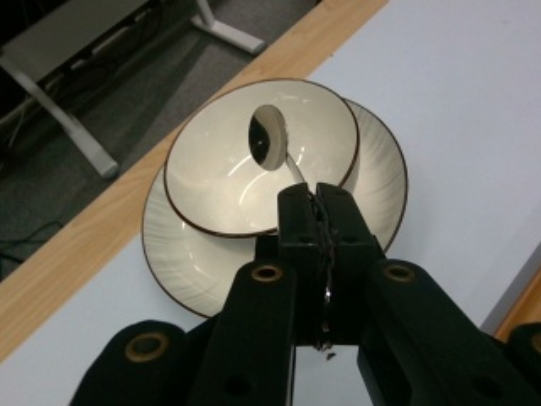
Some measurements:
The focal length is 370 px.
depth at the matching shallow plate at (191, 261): 250 mm
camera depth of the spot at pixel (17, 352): 270 mm
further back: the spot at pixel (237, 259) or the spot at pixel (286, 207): the spot at pixel (237, 259)
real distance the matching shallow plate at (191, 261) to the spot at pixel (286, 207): 164 mm
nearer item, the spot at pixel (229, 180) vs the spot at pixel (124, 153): the spot at pixel (229, 180)
